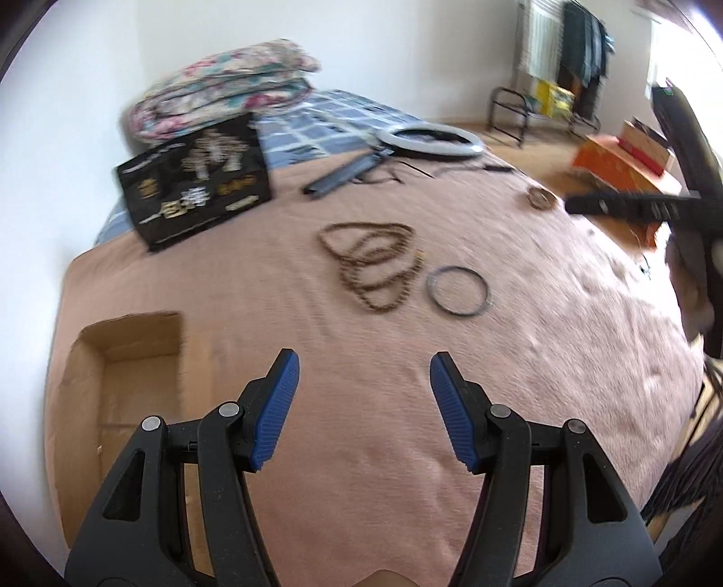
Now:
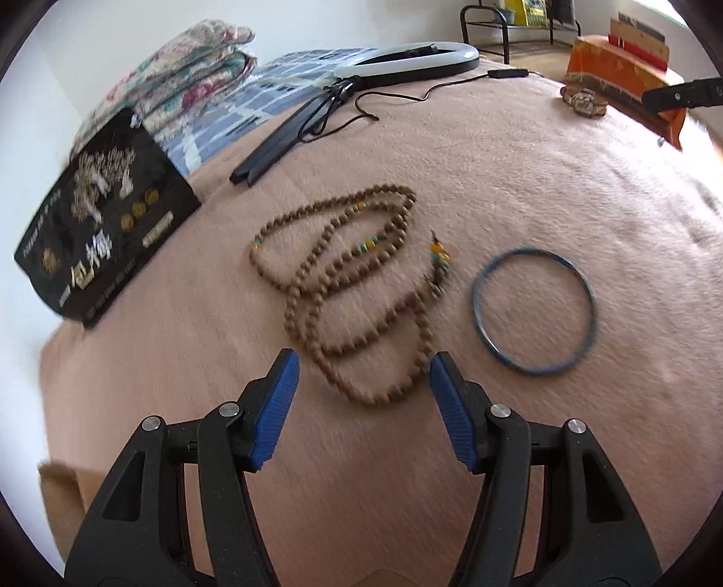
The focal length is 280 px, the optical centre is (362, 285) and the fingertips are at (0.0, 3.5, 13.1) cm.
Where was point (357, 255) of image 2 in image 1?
[379, 251]
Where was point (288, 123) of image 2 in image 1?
[346, 168]
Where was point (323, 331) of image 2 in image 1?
[359, 279]
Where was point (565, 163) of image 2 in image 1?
[503, 234]
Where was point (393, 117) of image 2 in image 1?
[411, 184]
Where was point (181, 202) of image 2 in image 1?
[264, 192]
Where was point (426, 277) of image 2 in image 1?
[410, 267]
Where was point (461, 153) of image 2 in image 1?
[444, 216]
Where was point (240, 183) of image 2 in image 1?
[307, 194]
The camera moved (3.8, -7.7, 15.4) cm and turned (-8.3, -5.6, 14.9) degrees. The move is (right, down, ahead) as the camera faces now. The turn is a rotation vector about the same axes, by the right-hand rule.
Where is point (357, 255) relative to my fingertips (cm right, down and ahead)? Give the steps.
In image 1: (379, 251)
Lens distortion: small
With the camera's turn undone = (379, 251) rotated by (8.3, 5.6, -14.9) degrees = (392, 202)
Parallax in y = 202 - 255 = -53 px
Pixels from centre = 202 - 285 = -83 px
Depth = (focal length × move down - pixels from centre × move ahead) / parallax = (280 × (-7.7) - (-83) × 15.4) / (-53) = (-2156 - (-1278.2)) / (-53) = -877.8 / (-53) = 16.6 cm
Right of the camera = (x - centre x) × depth / focal length = (357 - 362) × 16.6 / 280 = -0.3 cm
Down from the camera = (y - centre y) × depth / focal length = (255 - 285) × 16.6 / 280 = -1.8 cm
Offset = (right, down, depth) - fingertips = (-0.3, -1.8, 16.6) - (0.0, 3.5, 13.1) = (-0.3, -5.3, 3.5) cm
Between the fingers? no
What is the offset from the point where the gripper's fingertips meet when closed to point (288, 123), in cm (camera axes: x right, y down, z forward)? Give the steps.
In image 1: (346, 168)
Lens distortion: too large to triangulate
Depth by eye ≈ 26.6 cm
Right of the camera ≈ -8.2 cm
Down from the camera ≈ -18.0 cm
Offset = (right, down, depth) - fingertips = (-8.2, -18.0, 26.6) - (0.0, 3.5, 13.1) = (-8.2, -21.5, 13.5) cm
Between the fingers? no
